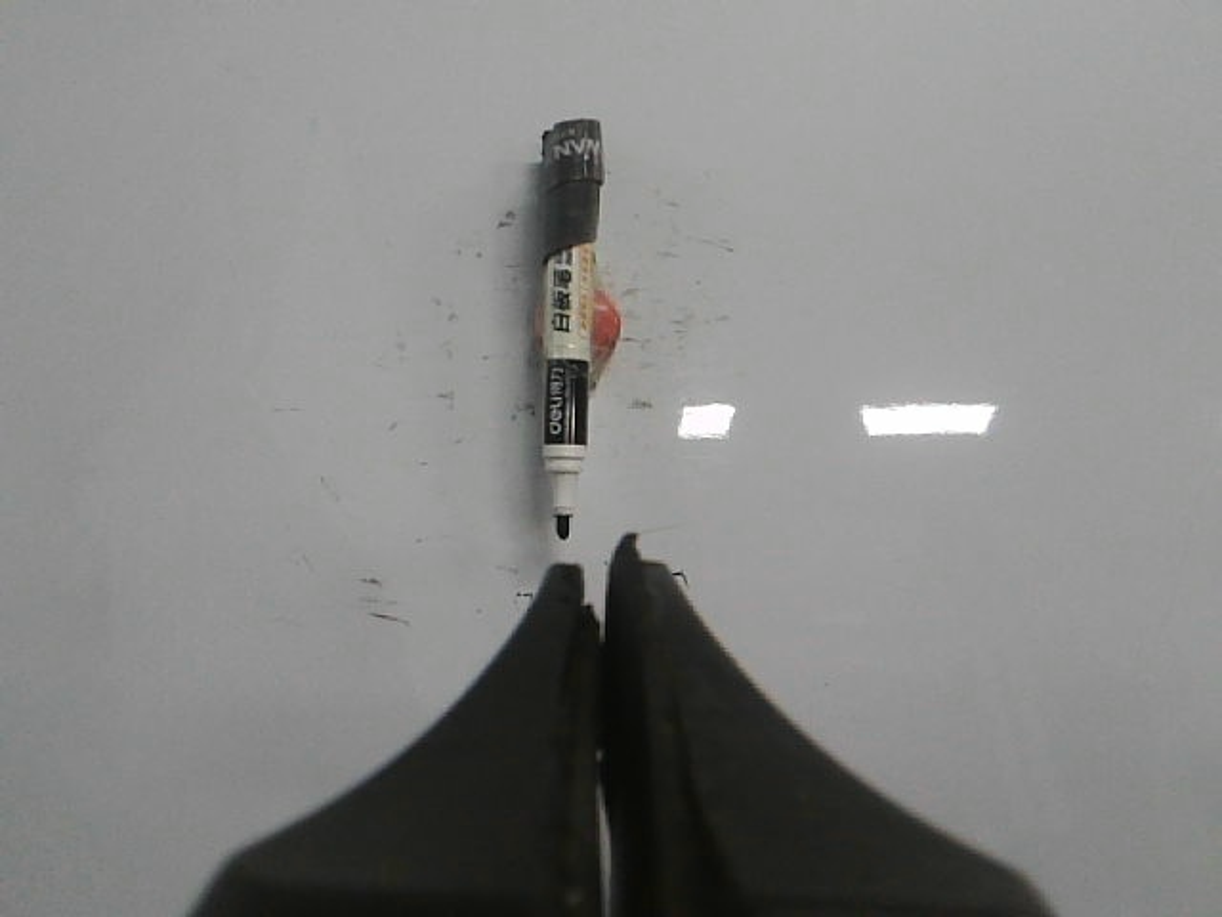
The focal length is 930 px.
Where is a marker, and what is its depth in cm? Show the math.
Pixel: (575, 142)
Edges: (572, 121), (572, 512)
Apparent size = 512 - 121 = 391 px
Actual size ~ 12.9 cm
Depth = focal length * actual size / apparent size = 930 * 12.9 / 391 = 30.7 cm
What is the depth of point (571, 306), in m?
0.30
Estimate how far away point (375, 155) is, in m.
0.33
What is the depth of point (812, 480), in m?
0.33
